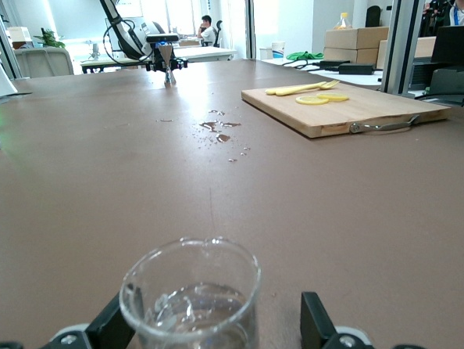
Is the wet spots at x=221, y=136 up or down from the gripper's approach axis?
Move up.
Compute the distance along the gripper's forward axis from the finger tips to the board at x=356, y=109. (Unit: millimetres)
Around 327 millimetres forward.
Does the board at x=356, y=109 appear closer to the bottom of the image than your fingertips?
No.
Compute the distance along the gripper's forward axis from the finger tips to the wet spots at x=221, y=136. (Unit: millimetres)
Around 295 millimetres forward.
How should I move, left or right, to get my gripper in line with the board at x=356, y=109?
Looks like right.
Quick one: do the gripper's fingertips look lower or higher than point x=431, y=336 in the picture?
In the picture, the gripper's fingertips appear higher than point x=431, y=336.
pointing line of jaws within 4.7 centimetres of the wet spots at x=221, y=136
No.
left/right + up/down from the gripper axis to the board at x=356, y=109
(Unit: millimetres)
You'd move 195 millimetres right and 147 millimetres up.
